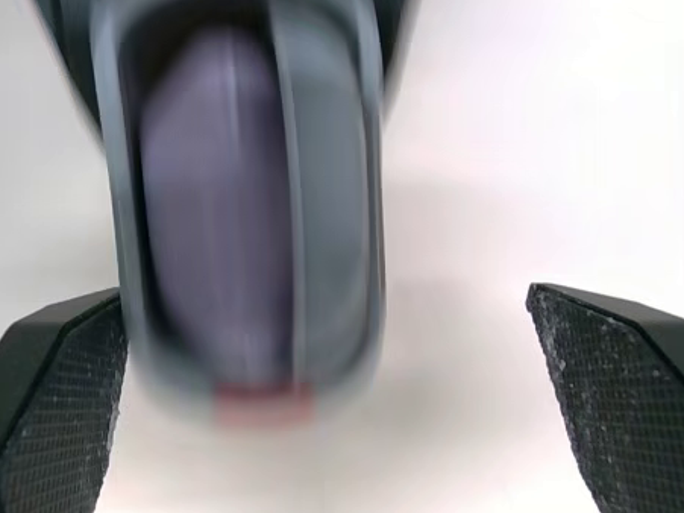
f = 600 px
### Looking at this picture, how long is the mauve oval soap bar?
4.7 centimeters.

